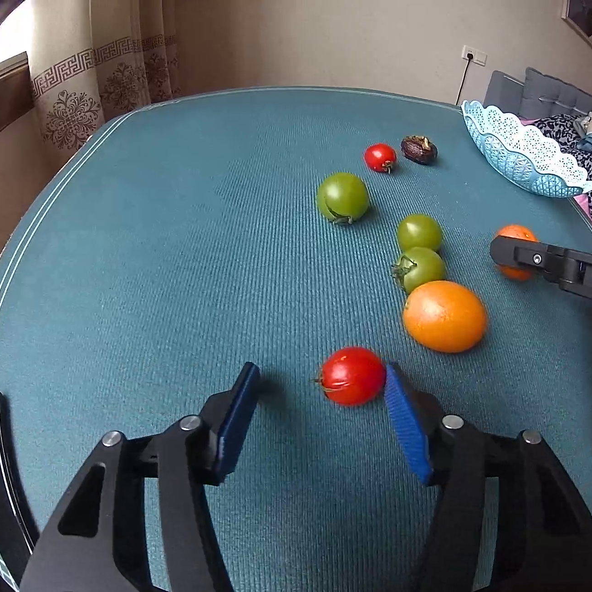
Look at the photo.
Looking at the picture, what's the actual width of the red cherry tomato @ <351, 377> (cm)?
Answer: 2.8 cm
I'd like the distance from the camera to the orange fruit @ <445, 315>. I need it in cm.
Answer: 12.2 cm
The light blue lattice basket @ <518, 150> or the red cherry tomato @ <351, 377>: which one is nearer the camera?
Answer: the red cherry tomato
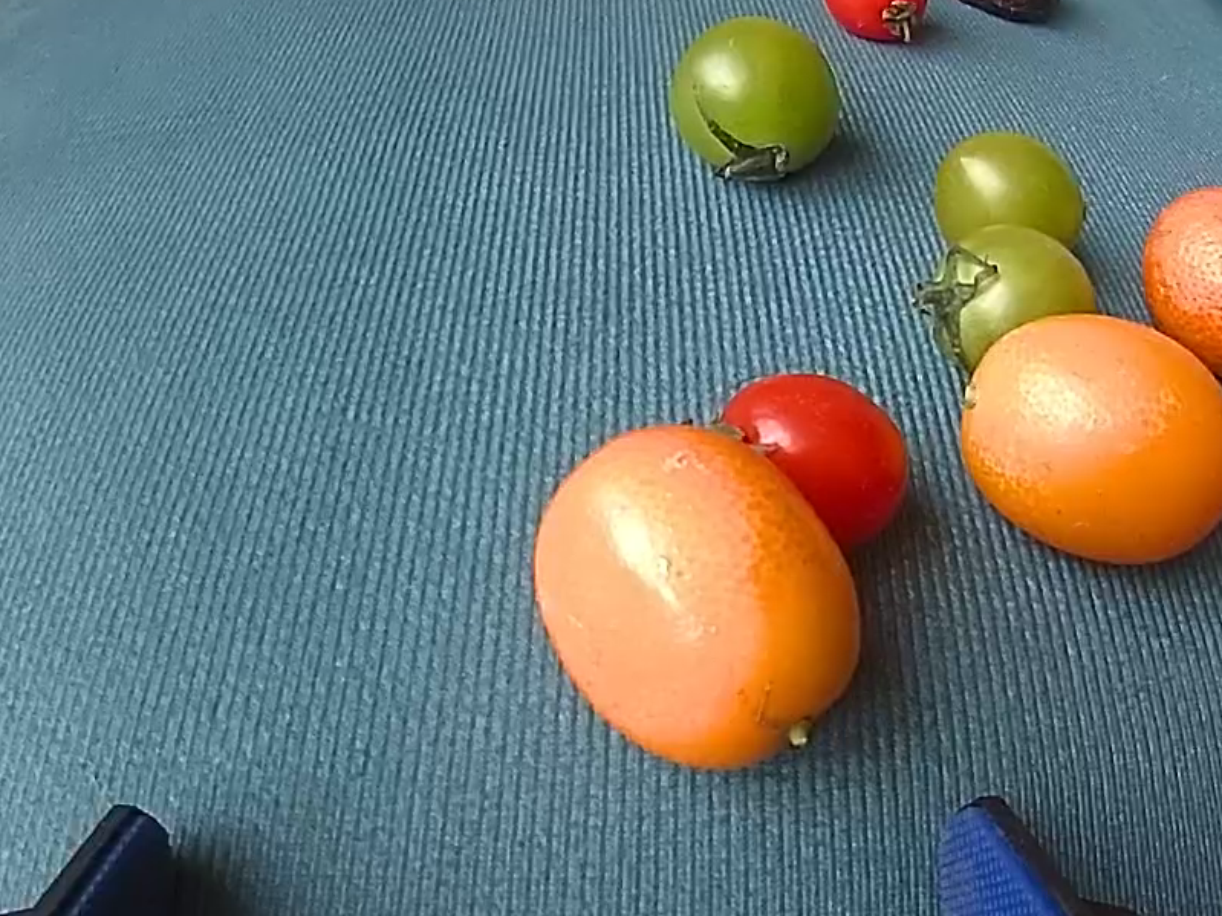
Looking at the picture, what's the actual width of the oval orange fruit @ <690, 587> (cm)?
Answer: 3.4 cm
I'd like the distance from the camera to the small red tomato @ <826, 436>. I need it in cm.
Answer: 12.1 cm
